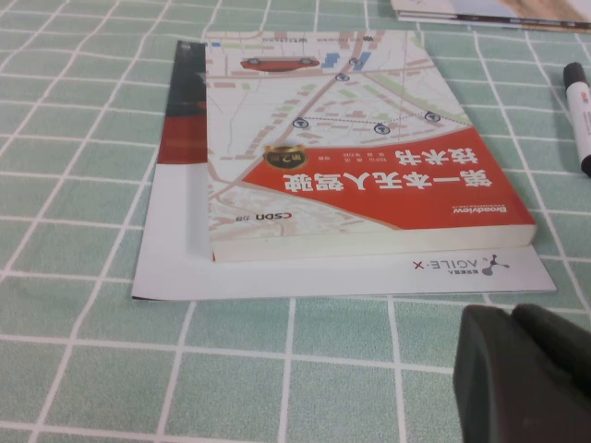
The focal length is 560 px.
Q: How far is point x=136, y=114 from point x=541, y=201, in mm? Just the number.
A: 299
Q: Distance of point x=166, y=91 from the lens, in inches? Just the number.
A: 18.4
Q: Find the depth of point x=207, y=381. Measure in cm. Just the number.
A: 25.4
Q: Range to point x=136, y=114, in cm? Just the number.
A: 43.7
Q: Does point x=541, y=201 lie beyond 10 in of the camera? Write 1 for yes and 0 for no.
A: 1
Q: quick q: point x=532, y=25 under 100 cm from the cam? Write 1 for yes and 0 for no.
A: 1
